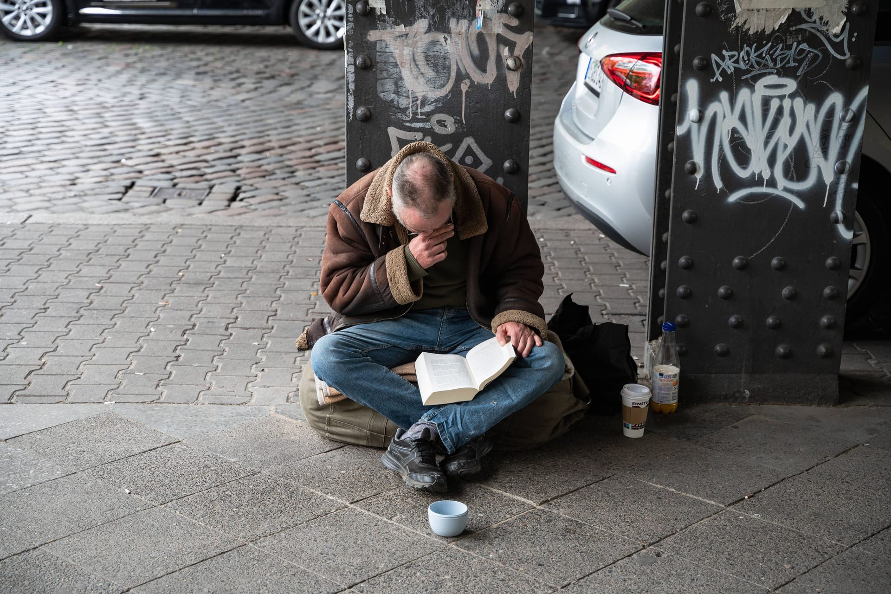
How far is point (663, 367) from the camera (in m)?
7.67
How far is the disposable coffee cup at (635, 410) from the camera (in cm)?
731.2
